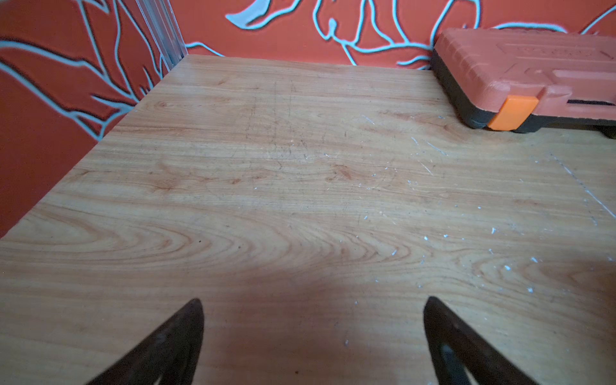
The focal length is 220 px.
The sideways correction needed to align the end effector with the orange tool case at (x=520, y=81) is twenty-four centimetres right.
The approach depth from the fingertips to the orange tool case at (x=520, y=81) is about twenty-one centimetres.
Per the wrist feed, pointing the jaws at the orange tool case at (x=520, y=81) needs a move up.
